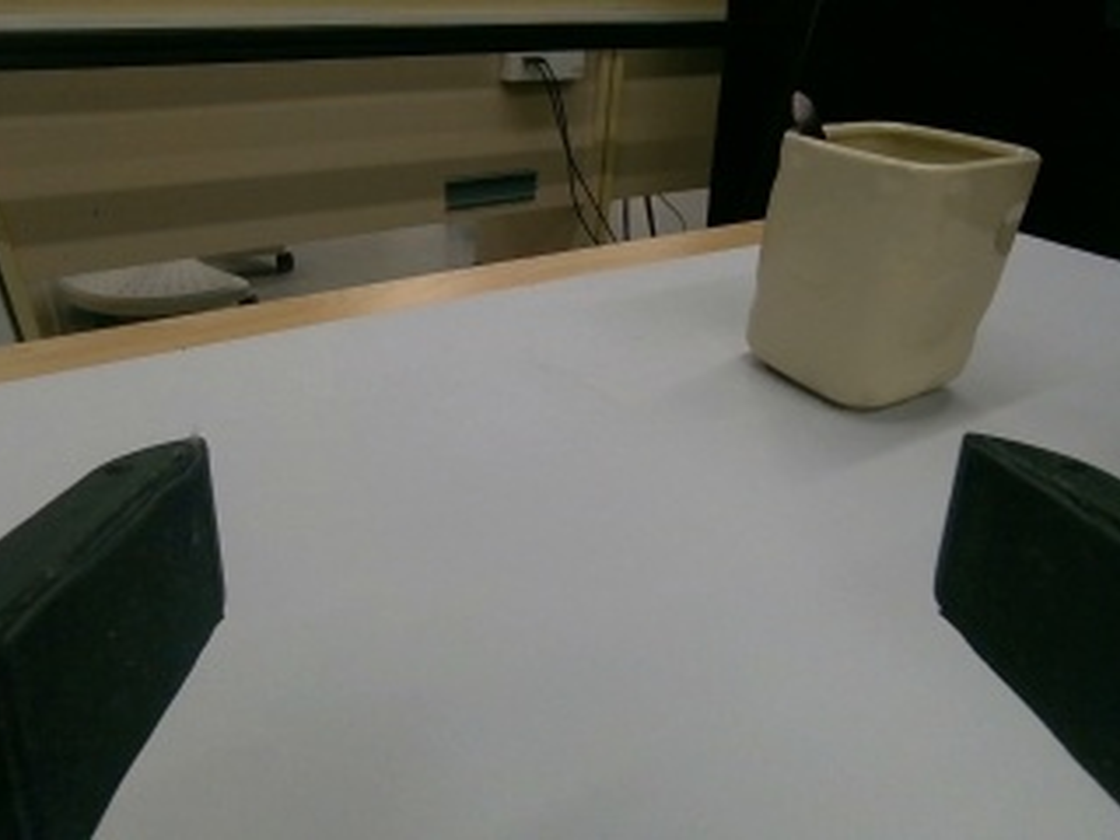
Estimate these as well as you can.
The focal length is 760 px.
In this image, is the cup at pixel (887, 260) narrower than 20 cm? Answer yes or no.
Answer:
yes
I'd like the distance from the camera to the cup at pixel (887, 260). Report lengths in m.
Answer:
0.296
